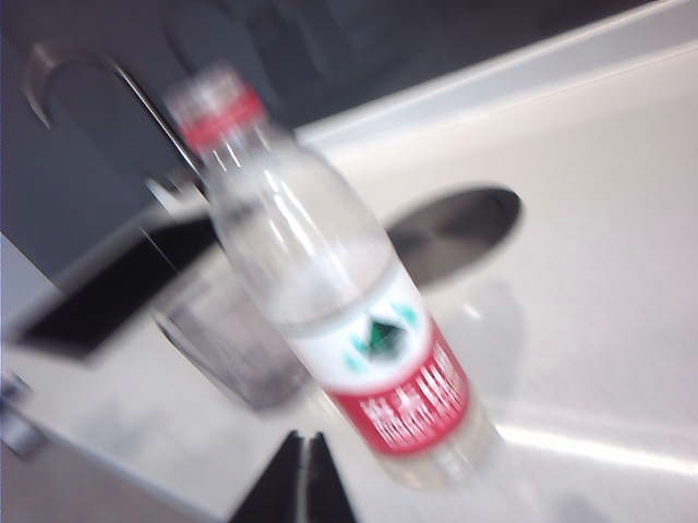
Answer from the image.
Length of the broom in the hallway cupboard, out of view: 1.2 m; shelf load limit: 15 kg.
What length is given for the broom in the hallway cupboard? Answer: The broom's length is given as 1.2 m.
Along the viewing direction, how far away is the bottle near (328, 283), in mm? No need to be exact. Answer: about 198 millimeters
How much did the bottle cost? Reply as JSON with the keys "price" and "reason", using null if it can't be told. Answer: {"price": null, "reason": "The photo shows no price, so the cost can't be told."}
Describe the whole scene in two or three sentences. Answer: A clear plastic bottle stands on a pale countertop, in a tilted and slightly blurred view. Behind it are a clear container, a flat dark object and a round dark metallic item, with a curved tap at the upper left. The dark tips of a gripper show at the bottom edge.
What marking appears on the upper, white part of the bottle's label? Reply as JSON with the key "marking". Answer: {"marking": "a dark green, peak-like emblem with lighter green shapes on either side"}
